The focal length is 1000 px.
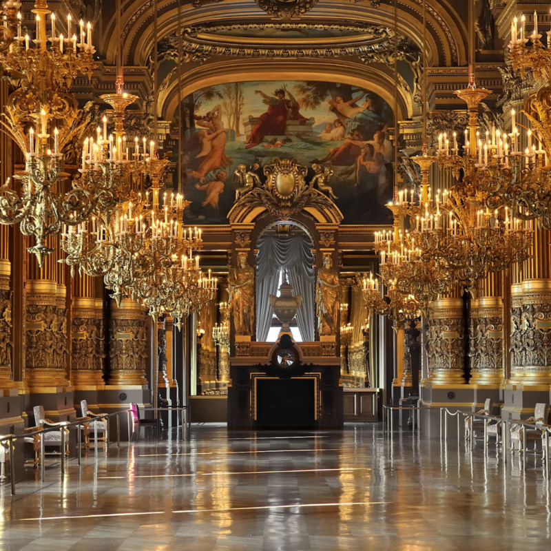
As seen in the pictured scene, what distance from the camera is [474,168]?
1323 cm

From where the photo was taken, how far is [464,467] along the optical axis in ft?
56.8

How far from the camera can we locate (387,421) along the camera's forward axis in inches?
1288

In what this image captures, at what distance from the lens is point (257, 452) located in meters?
21.4

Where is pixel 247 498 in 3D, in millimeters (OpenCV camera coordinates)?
(-364, 2918, 13109)

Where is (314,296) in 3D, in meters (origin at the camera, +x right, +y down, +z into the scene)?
(1.40, 0.75, 36.06)

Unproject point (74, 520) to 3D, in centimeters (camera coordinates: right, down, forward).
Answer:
(-226, 275, 1128)

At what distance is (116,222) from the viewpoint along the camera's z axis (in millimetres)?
16797

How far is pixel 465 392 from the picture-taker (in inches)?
972

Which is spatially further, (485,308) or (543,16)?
(485,308)

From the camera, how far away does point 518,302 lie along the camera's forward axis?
65.7ft

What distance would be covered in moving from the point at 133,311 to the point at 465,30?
1087cm

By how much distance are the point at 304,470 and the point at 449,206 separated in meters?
5.08

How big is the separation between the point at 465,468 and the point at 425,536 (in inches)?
289

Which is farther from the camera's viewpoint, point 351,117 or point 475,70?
point 351,117

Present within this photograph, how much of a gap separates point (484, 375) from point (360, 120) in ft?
39.2

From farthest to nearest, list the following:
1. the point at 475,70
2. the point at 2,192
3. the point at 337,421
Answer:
the point at 337,421 → the point at 475,70 → the point at 2,192

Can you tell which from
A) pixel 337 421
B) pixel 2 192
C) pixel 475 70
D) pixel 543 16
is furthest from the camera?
pixel 337 421

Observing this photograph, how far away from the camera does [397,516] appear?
1151 cm

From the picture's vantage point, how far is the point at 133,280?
1797 centimetres

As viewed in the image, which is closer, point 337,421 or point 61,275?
point 61,275

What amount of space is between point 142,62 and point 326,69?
284 inches

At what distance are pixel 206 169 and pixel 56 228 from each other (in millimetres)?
22820
